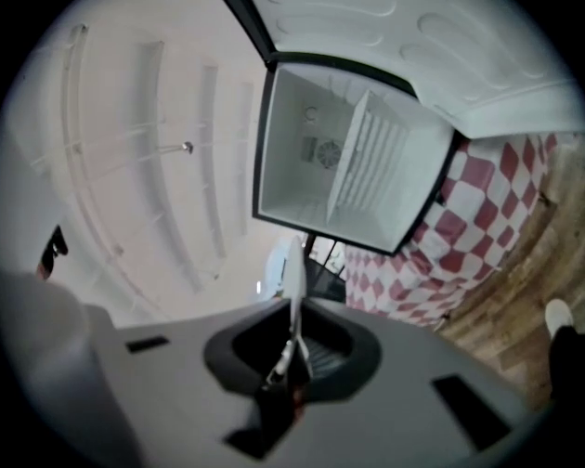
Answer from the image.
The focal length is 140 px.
From where this photo was taken, how far away is the spot at (391, 198)?
41.6 cm
Which one is closer to the lens, the fridge at (314, 173) or the spot at (325, 132), in this image?
the spot at (325, 132)
Determine the distance from the spot at (387, 189) to the fridge at (314, 173).
28.0 cm
Estimate how far from the lens the spot at (387, 189) is.
44.3 cm
From the camera's point of view, is the spot at (382, 264) more than 70 cm away? Yes or no?
no
In terms of distance from the camera, does the spot at (306, 110) exceed the spot at (266, 106)? Yes or no?
yes
Compute the depth of the spot at (379, 122) in camera coordinates.
33.4 cm
